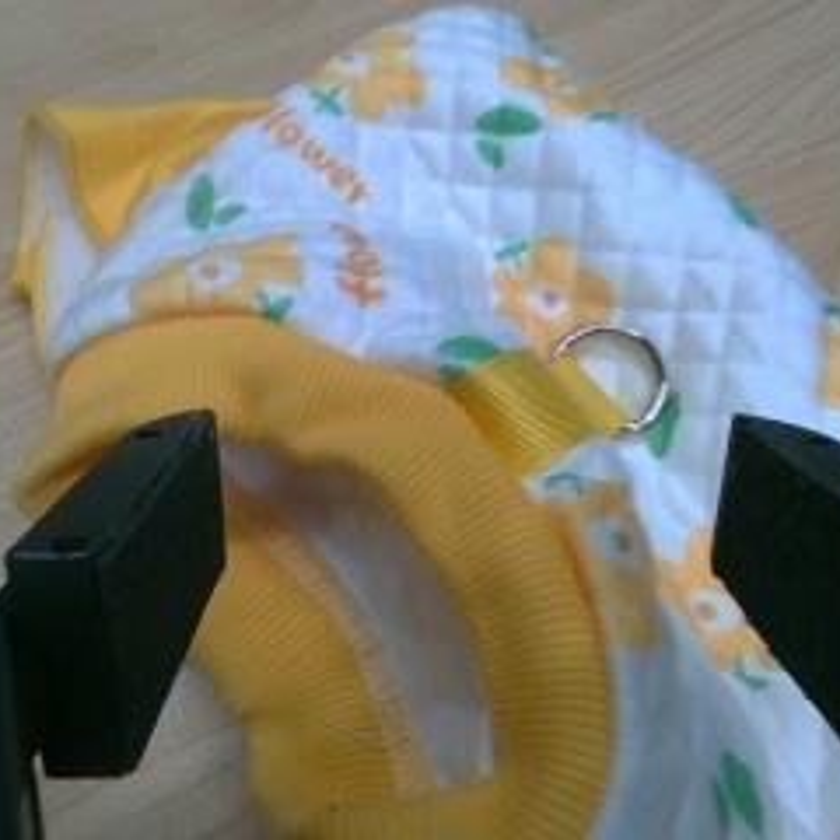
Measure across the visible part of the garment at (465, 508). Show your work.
Actual size ≈ 13.8 cm
Edges: (243, 717), (764, 229)
Apparent size = √((764 - 243)² + (717 - 229)²) = 714 px
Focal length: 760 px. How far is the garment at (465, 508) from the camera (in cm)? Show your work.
Distance from the camera = focal length · actual size / apparent size = 760 · 13.8 / 714 = 14.7 cm
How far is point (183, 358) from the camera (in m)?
0.125
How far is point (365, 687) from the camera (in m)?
0.125
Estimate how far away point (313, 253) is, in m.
0.136
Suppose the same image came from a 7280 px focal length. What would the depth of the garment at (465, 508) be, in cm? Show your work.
Distance from the camera = focal length · actual size / apparent size = 7280 · 13.8 / 714 = 140.7 cm
